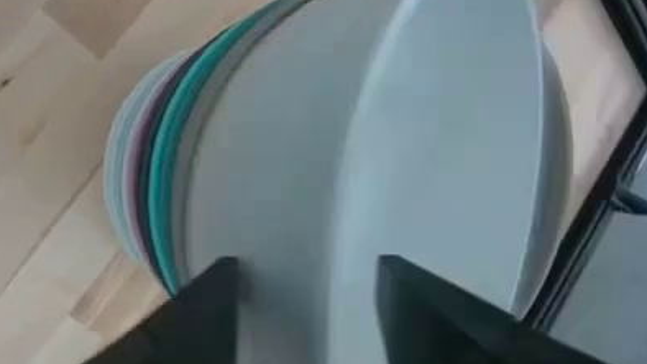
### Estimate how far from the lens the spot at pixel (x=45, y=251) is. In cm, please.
32.0 centimetres

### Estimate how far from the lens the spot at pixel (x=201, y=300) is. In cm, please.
8.0 centimetres

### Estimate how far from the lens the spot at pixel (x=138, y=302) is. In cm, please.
36.0 centimetres

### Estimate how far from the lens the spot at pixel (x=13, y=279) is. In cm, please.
31.2 centimetres

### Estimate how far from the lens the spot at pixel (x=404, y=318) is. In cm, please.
9.2 centimetres

